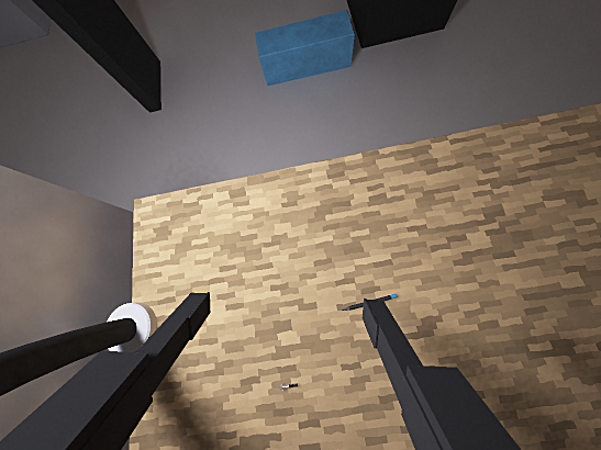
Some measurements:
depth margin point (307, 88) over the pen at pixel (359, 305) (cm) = 101.1
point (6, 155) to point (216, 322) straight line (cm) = 221.6
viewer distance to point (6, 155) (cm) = 155.0
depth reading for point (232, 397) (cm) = 41.3
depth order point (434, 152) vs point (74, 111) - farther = point (74, 111)
